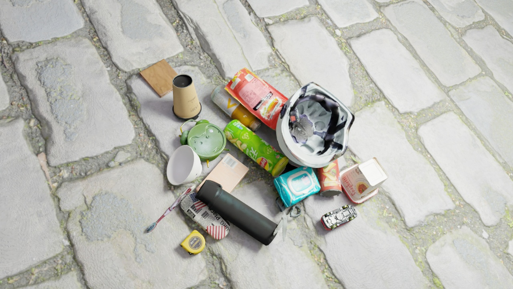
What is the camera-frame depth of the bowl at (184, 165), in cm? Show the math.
Edge pixels: (184, 145), (184, 184)
Actual size across the view: about 11.3 cm
Size in pixels = 184 - 145 = 39 px
Focal length: about 370 px
Depth = focal length * actual size / size in pixels = 370 * 11.3 / 39 = 107.2 cm
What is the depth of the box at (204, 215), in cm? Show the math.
Edge pixels: (184, 197), (225, 236)
Actual size across the view: about 16.0 cm
Size in pixels = sqrt((225 - 184)^2 + (236 - 197)^2) = 57 px
Depth = focal length * actual size / size in pixels = 370 * 16.0 / 57 = 103.9 cm
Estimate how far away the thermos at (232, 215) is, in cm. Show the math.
Edge pixels: (200, 187), (273, 238)
Actual size across the view: about 25.0 cm
Size in pixels = sqrt((273 - 200)^2 + (238 - 187)^2) = 89 px
Depth = focal length * actual size / size in pixels = 370 * 25.0 / 89 = 103.9 cm
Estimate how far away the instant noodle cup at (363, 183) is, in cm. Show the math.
Edge pixels: (343, 191), (382, 168)
Actual size across the view: about 14.3 cm
Size in pixels = sqrt((382 - 343)^2 + (191 - 168)^2) = 45 px
Depth = focal length * actual size / size in pixels = 370 * 14.3 / 45 = 117.6 cm
